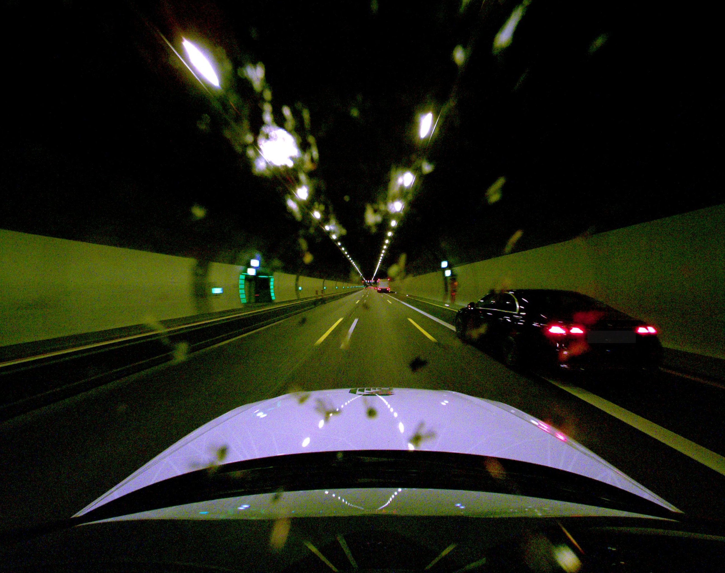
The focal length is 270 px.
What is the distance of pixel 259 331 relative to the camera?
32.1 ft

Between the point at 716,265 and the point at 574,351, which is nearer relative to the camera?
the point at 574,351

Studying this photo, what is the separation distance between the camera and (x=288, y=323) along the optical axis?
1189 cm

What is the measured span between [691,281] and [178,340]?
11518 millimetres

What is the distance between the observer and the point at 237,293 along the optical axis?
19.7 metres

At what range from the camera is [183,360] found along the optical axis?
5890 mm

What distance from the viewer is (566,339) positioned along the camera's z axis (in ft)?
11.9

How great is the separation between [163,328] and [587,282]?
50.6 ft

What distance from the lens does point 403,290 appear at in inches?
2304

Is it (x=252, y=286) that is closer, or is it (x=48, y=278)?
(x=48, y=278)

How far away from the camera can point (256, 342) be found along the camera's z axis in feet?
25.1

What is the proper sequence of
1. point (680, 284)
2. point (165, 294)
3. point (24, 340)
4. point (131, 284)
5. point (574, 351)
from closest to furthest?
1. point (574, 351)
2. point (680, 284)
3. point (24, 340)
4. point (131, 284)
5. point (165, 294)

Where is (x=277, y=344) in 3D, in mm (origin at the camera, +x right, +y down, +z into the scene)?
(-2453, 1614, 7418)

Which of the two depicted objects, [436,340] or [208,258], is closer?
[436,340]

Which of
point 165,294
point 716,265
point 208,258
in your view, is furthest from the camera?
point 208,258

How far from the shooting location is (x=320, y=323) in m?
11.8

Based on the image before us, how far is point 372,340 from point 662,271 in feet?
24.0

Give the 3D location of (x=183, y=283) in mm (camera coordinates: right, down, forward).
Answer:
(-9623, -68, 14191)

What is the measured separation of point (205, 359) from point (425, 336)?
19.3 feet

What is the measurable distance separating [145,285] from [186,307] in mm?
2632

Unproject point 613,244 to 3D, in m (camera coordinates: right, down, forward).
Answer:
(6.97, -1.11, 7.69)

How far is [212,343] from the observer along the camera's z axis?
7.46 meters

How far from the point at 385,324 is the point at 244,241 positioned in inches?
499
